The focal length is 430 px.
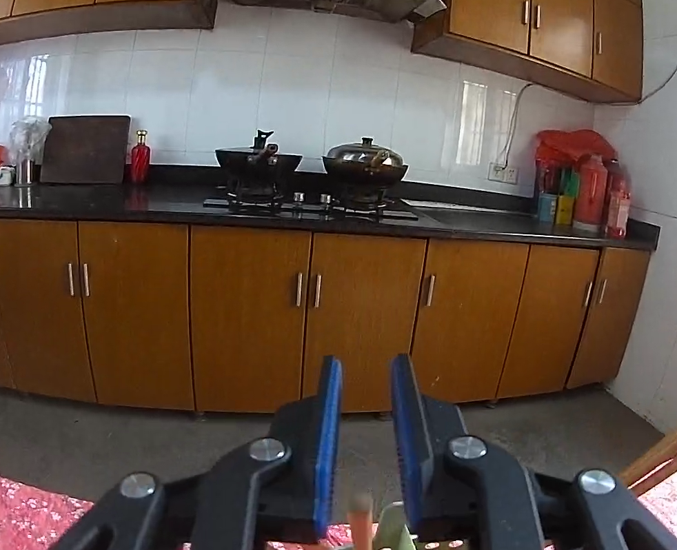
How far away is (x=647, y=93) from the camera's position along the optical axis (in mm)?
1543

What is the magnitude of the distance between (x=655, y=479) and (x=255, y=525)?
202 mm

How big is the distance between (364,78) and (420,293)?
0.988 metres

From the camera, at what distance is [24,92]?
145.1 centimetres

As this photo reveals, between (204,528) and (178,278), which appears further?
(178,278)

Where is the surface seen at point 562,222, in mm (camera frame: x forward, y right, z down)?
(1816, 1069, -246)

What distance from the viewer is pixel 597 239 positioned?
1.505m

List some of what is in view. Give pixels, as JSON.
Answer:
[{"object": "kitchen counter", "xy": [160, 200]}]

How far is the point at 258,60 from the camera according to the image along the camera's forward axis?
162.9 cm

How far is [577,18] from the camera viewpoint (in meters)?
1.419

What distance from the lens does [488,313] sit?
1.502 metres

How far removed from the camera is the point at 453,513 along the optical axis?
66 millimetres

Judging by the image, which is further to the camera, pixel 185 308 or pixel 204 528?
pixel 185 308

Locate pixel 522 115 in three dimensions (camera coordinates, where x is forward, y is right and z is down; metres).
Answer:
(1.888, 0.919, -0.806)

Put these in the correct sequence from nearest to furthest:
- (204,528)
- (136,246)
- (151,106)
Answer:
(204,528)
(136,246)
(151,106)

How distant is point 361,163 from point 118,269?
2.940ft

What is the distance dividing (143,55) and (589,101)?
89.88 inches

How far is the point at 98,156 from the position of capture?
5.079 ft
